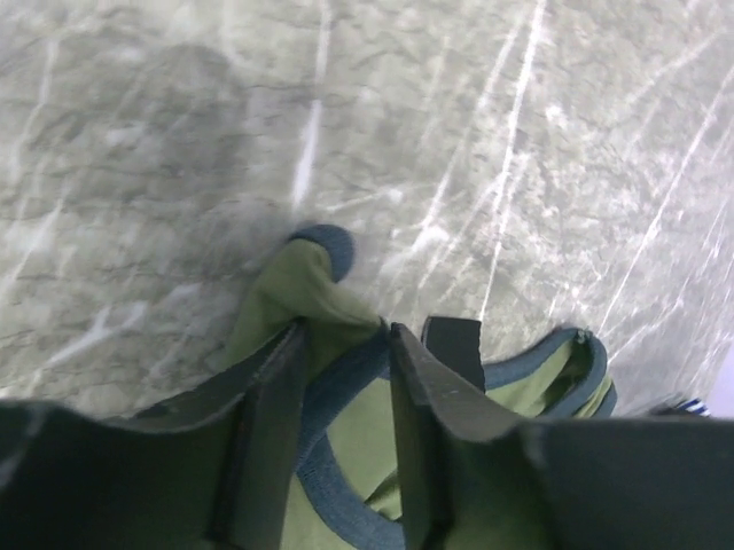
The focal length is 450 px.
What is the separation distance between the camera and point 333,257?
0.15 m

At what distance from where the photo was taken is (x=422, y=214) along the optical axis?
0.18 m

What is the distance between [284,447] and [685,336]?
45.4 centimetres

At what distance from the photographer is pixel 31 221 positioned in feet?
0.34

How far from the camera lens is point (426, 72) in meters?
0.16

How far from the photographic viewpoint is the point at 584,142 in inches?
8.97

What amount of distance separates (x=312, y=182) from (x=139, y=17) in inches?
2.43

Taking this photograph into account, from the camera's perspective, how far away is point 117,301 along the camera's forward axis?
0.393ft

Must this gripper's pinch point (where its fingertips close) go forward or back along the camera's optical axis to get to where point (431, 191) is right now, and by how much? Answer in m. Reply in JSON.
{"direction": "forward", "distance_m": 0.026}

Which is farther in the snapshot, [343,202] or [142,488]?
[343,202]

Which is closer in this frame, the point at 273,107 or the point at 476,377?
the point at 273,107

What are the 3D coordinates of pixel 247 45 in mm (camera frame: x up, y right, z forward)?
(63, -32, 120)

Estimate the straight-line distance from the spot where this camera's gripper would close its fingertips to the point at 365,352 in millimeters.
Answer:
14

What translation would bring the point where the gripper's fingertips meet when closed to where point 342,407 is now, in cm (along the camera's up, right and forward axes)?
(-3.0, -0.3, 1.6)

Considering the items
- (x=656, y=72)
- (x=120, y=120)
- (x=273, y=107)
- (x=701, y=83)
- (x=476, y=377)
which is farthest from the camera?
(x=701, y=83)

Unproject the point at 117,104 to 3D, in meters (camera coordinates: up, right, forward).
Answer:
(0.042, -0.060, 0.107)

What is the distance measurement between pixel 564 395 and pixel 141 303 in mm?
250

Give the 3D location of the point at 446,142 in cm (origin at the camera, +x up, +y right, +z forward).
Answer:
(5.2, 3.1, 17.3)

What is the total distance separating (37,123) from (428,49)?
0.12m

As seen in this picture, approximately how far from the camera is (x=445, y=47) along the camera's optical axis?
15.9 cm

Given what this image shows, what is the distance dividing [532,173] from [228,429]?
0.19 metres

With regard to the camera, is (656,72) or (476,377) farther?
(656,72)

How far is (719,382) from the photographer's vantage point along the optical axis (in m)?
0.57

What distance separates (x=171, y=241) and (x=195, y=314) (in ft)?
0.08

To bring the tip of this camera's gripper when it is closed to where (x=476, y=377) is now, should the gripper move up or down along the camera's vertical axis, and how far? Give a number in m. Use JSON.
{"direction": "down", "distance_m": 0.030}

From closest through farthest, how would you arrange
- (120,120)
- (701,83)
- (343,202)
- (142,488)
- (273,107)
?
(142,488)
(120,120)
(273,107)
(343,202)
(701,83)

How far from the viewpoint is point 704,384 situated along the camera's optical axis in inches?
21.02
